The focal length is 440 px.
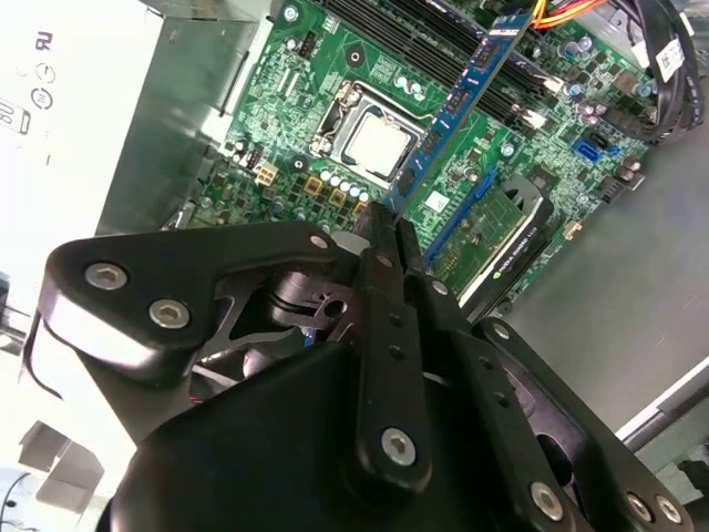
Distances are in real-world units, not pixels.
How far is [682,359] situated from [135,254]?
0.23 m

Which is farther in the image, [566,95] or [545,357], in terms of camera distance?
[545,357]

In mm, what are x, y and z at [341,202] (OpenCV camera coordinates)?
(-8, -41, 302)

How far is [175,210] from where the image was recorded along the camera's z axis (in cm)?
29.7

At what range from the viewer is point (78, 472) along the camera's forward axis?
27.9cm

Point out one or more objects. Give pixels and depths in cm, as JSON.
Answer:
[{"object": "processor socket", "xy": [378, 144], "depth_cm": 27.9}, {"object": "ram", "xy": [460, 100], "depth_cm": 17.0}]

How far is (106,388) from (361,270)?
2.66 inches

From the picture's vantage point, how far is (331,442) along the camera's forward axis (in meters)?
0.07

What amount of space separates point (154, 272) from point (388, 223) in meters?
0.10

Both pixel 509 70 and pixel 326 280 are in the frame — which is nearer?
pixel 326 280

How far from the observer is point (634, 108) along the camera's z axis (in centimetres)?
27.0

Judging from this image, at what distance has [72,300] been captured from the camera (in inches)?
2.66

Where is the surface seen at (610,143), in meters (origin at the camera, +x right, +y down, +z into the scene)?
(0.166, -0.077, 0.280)

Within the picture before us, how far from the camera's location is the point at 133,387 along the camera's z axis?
0.07 meters

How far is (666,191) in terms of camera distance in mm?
261

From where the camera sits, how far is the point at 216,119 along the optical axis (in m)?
0.28

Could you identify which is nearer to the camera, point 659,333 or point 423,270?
point 423,270

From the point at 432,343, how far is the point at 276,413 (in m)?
0.05
